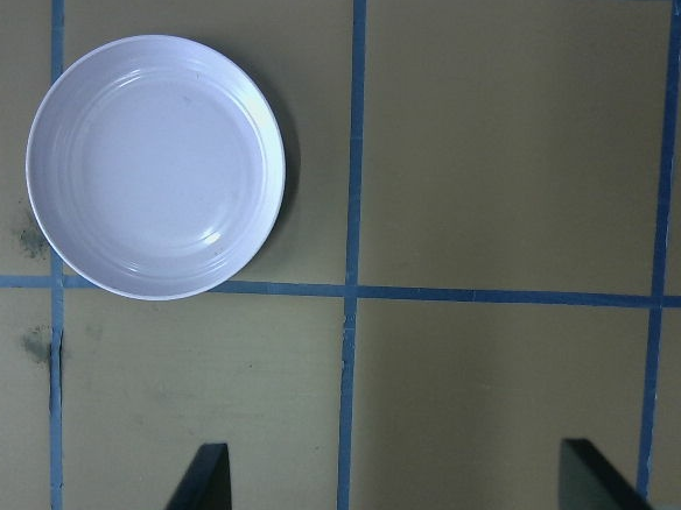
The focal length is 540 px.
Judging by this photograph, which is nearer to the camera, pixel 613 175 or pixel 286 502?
pixel 613 175

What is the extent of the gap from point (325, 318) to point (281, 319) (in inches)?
1.40

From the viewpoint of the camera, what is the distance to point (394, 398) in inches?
17.03

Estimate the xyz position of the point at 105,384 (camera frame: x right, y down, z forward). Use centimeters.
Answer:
(-19.3, 10.7, 44.6)

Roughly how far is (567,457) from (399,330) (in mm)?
291

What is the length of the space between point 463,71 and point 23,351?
1.378 feet

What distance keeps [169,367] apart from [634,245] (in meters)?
0.382

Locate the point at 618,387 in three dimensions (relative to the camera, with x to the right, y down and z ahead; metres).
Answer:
(0.220, 0.105, 0.422)

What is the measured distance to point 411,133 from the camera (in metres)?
0.420

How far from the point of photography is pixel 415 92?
41.8 centimetres

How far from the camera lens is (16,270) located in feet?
1.458

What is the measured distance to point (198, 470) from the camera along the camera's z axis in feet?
0.422

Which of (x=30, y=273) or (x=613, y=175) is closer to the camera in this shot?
(x=613, y=175)

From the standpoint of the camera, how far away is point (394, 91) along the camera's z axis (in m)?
0.418

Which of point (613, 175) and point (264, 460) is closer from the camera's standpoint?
point (613, 175)

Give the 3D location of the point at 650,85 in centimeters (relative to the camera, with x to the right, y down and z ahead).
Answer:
(23.7, -13.0, 40.7)

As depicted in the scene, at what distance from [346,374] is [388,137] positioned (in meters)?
0.191

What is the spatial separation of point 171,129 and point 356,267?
0.594 feet

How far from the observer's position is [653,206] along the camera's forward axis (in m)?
0.412

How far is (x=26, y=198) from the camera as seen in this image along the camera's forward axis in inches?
17.34

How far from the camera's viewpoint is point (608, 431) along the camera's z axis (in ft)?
1.391
